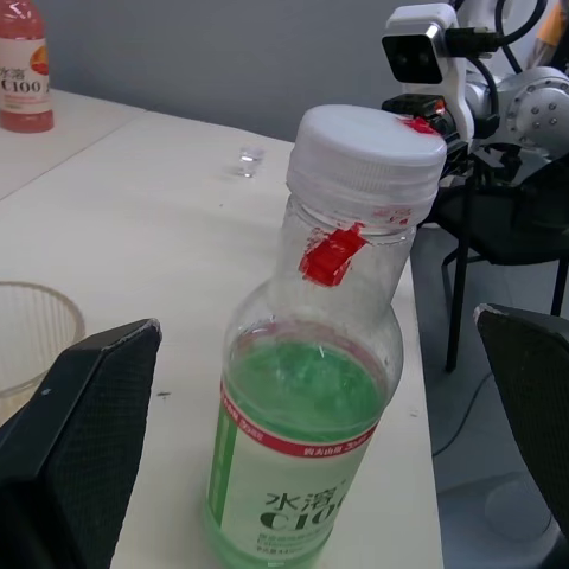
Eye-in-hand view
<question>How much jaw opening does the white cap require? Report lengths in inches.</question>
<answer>1.5 inches</answer>
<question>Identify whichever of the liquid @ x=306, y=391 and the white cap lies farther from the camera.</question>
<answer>the liquid</answer>
